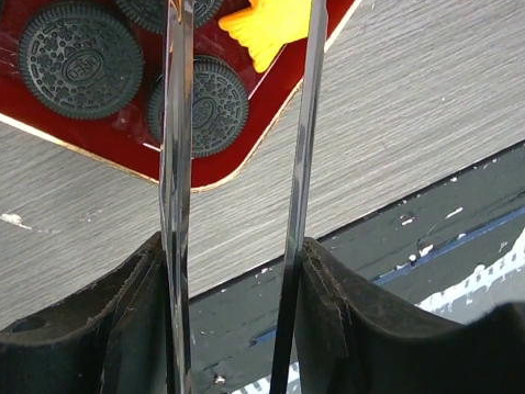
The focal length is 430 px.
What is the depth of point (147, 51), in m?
0.179
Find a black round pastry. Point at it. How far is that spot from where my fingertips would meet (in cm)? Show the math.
Where the fingertips would meet: pixel (235, 243), depth ≈ 14.9 cm
Black round pastry: pixel (81, 60), depth ≈ 16.4 cm
Forward = object depth - fingertip depth = 16.4 - 14.9 = 1.5 cm
Right of the fingertips ≈ -5.9 cm
Down from the fingertips ≈ -6.8 cm
Distance = sqrt(forward^2 + right^2 + down^2) = sqrt(1.5^2 + (-5.9)^2 + (-6.8)^2) = 9.1 cm
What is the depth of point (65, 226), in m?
0.216
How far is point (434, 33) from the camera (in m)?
0.222
